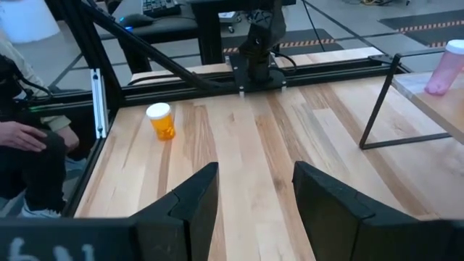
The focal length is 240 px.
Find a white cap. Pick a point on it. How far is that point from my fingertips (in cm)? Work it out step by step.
Where the fingertips would meet: pixel (258, 171), depth ≈ 10.9 cm
White cap: pixel (158, 111), depth ≈ 45.0 cm
Ahead = object depth - fingertip depth = 45.0 - 10.9 = 34.1 cm
Right of the fingertips ≈ -15.8 cm
Down from the fingertips ≈ -5.7 cm
Straight-line distance = √(ahead² + right² + down²) = √(34.1² + (-15.8)² + (-5.7)²) = 38.0 cm
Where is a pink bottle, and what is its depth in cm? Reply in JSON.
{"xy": [446, 72], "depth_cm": 27.5}
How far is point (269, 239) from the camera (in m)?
0.319
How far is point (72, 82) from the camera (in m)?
2.557
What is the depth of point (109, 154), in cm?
46.1
